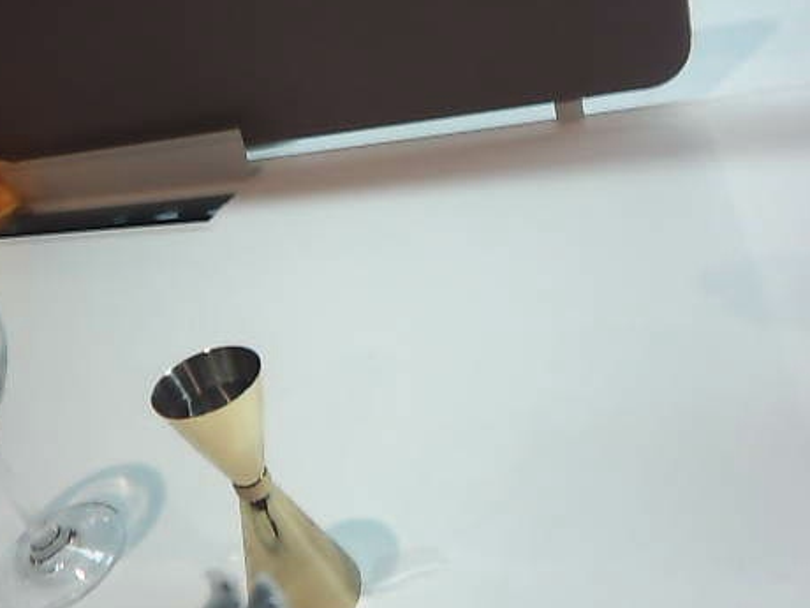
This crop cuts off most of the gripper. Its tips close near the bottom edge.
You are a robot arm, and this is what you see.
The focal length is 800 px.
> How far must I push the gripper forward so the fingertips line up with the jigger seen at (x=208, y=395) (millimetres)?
181
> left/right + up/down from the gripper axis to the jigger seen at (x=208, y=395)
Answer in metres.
0.039 left, 0.118 down
